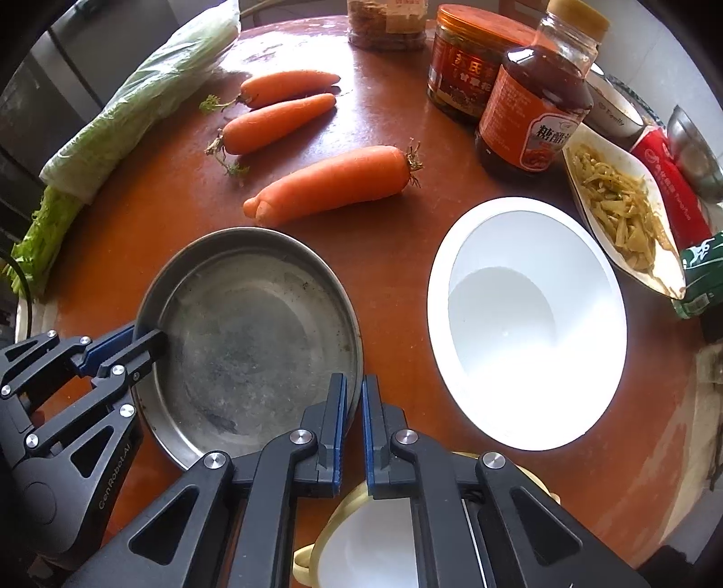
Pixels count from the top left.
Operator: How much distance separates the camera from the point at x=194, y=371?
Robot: 14.2 cm
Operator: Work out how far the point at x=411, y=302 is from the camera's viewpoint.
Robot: 15.1 cm
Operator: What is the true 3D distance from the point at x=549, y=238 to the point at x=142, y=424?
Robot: 26.8 cm
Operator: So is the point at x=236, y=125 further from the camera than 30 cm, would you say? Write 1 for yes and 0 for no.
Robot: 0
